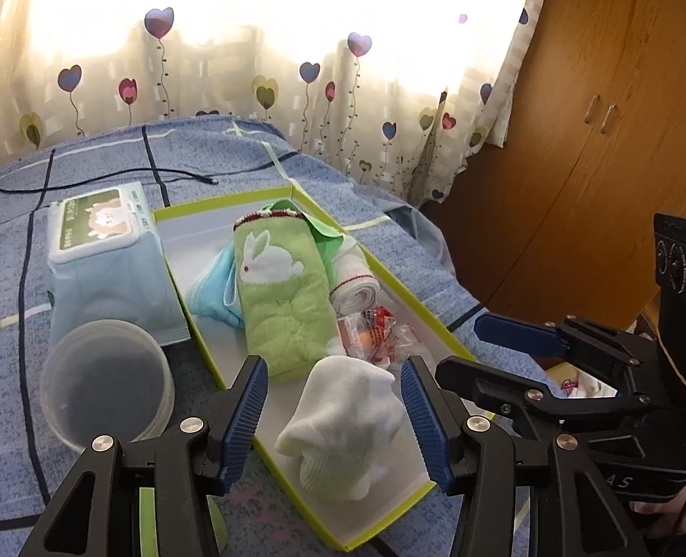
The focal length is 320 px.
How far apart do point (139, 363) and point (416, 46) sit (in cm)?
83.1

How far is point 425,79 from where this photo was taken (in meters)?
0.690

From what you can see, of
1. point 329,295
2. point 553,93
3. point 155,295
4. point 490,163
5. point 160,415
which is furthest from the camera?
point 490,163

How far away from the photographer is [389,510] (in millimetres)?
148

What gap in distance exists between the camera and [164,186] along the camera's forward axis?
0.309 m

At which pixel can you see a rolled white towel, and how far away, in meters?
(357, 283), 0.218 meters

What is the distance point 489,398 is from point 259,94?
0.660 m

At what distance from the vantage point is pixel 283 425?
172mm

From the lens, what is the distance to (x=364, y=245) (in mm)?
335

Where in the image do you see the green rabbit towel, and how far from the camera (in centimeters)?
(282, 293), 19.6 centimeters

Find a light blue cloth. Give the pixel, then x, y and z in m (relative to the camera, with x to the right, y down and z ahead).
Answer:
(213, 291), at (-0.088, 0.008, 0.202)

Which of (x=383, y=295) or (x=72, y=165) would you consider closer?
(x=383, y=295)

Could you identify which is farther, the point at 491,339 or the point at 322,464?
the point at 491,339

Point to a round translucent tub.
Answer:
(105,391)

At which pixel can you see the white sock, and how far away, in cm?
(341, 419), 13.4 cm

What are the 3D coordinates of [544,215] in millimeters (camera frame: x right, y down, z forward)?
(586, -184, 771)

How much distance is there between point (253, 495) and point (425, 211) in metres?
1.061

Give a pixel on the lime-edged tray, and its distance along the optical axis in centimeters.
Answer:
(388, 521), 12.0 centimeters

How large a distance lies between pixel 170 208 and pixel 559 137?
0.930 m

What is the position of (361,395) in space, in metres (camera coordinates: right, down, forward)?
(0.009, 0.055, 0.142)

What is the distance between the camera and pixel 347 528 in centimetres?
13.4

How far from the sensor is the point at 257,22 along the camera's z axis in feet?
1.414

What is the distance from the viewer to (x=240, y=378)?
100 millimetres
